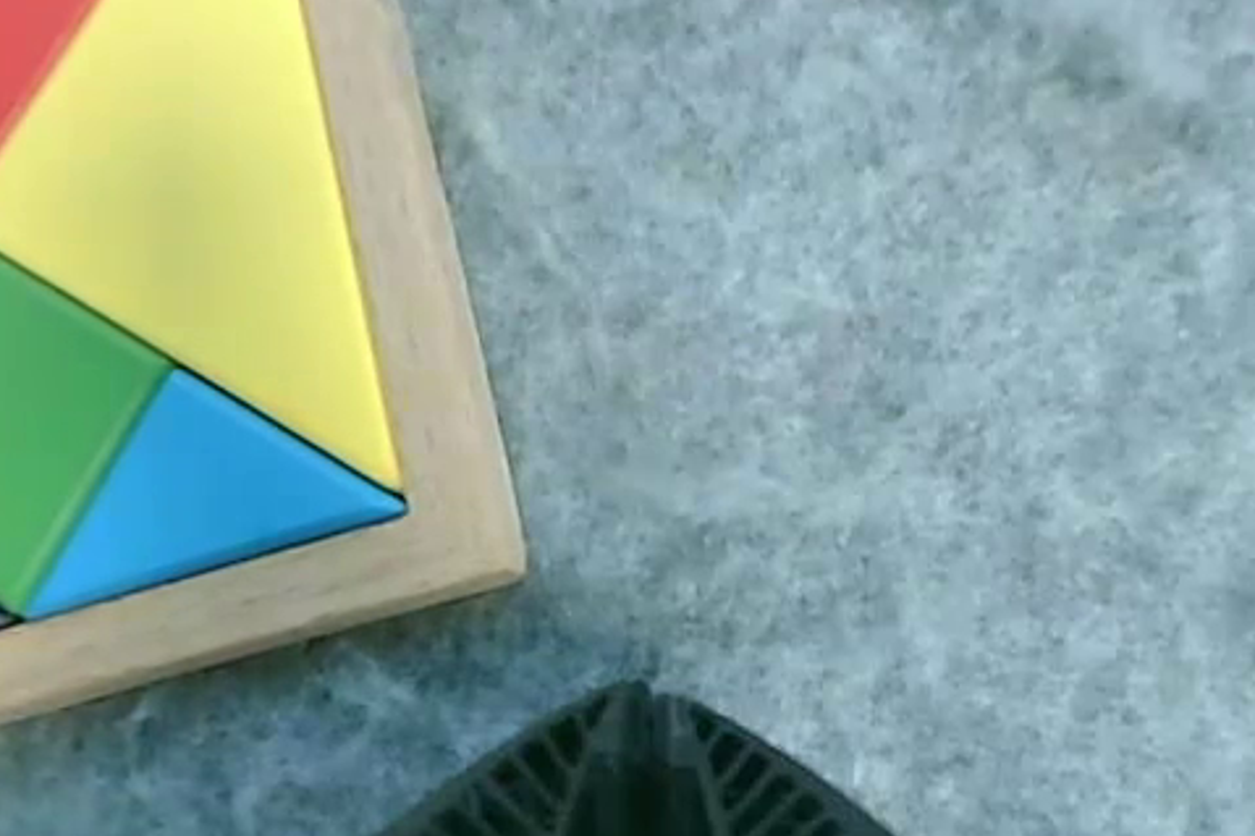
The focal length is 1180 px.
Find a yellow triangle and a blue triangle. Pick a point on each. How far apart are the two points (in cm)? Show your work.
Yellow triangle: pixel (163, 187), depth: about 14.1 cm
Blue triangle: pixel (210, 488), depth: about 13.6 cm
Offset across the image: about 3.7 cm
Depth offset = 14.1 - 13.6 = 0.5 cm
Distance = sqrt(offset across the image^2 + depth offset^2) = sqrt(3.7^2 + 0.5^2) = 3.7 cm
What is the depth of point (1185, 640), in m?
0.128
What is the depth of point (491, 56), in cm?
14.9
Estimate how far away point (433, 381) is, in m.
0.135
